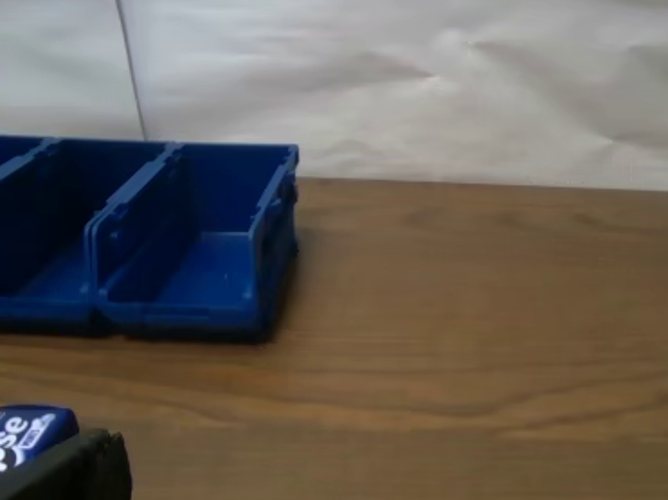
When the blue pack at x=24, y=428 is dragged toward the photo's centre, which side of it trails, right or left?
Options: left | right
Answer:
left
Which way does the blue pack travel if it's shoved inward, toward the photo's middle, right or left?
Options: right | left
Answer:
right
